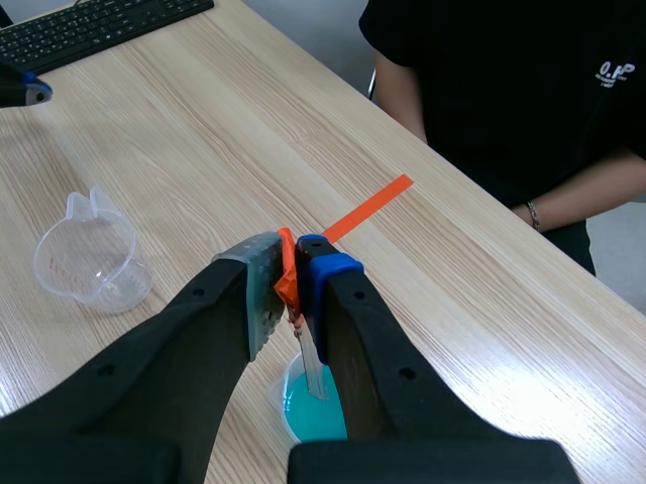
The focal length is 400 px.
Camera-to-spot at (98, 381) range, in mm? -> Maybe 61mm.
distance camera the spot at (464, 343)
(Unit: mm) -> 427mm or so.
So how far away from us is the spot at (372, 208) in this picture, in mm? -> Roughly 508mm from the viewpoint.
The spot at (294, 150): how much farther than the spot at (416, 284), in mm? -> The spot at (294, 150) is farther by 92mm.
